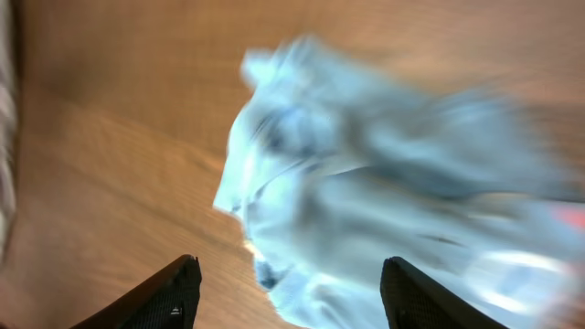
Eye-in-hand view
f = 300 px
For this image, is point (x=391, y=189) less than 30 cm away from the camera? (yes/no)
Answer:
Yes.
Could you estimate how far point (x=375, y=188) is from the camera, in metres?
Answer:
0.206
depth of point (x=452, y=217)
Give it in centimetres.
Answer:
19.2
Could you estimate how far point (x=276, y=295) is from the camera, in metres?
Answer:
0.248
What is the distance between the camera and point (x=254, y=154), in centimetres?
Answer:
23.2
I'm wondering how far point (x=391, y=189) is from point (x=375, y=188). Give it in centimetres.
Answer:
1.1
